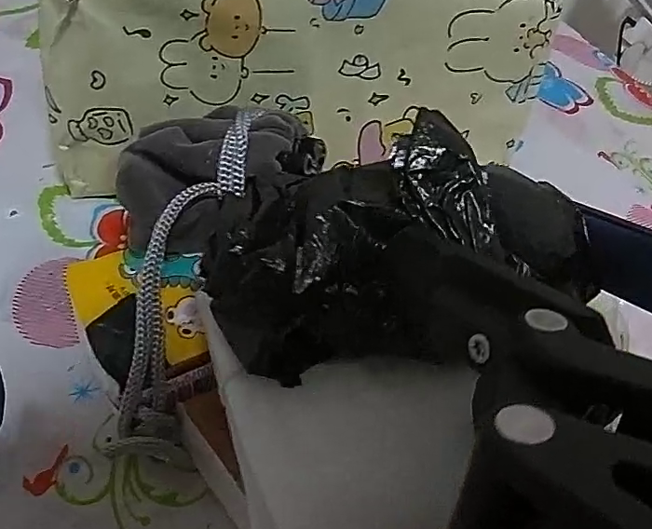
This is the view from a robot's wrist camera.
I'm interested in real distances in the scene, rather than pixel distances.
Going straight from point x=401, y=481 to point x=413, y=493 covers 3 mm.
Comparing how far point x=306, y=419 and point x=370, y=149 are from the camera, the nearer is point x=306, y=419.
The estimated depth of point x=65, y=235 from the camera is 200 mm.
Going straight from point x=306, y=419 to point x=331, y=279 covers 30 mm.
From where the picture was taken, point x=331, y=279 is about 122 mm away.
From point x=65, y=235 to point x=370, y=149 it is 124 mm.
